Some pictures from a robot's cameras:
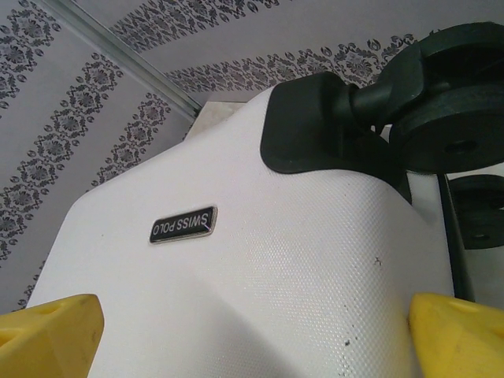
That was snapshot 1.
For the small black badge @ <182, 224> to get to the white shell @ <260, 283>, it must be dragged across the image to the right.
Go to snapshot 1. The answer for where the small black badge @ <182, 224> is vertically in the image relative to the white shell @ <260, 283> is up.
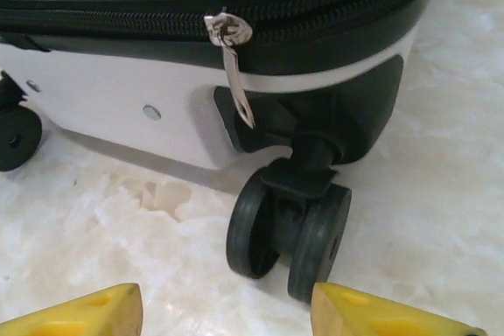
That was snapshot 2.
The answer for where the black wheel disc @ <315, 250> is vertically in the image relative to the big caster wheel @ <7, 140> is down.
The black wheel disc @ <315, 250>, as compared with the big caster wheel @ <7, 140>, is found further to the right in the image.
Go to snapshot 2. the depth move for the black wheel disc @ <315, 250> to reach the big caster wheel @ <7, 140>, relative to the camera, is farther
